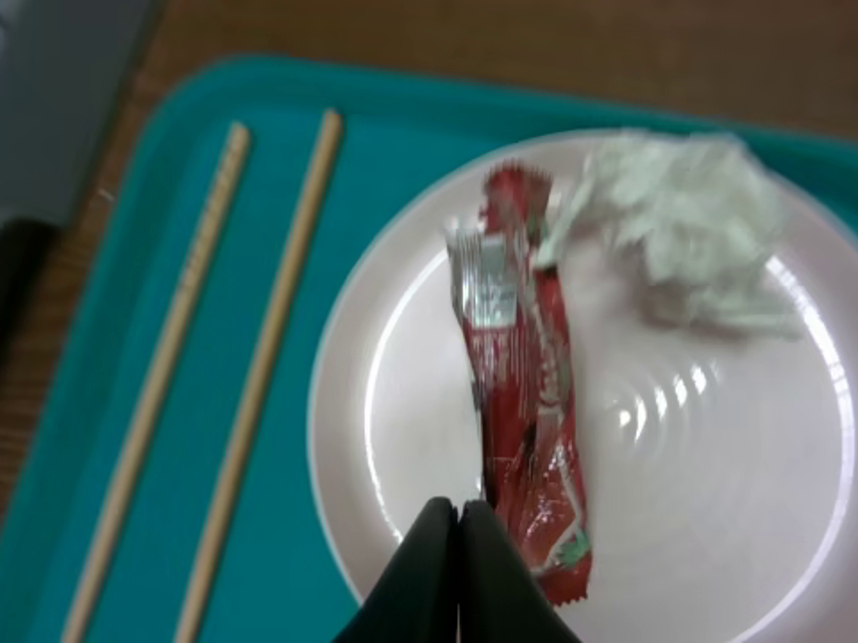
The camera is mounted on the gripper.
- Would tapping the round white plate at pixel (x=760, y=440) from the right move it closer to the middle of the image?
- Yes
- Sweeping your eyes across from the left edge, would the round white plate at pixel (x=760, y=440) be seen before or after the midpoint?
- After
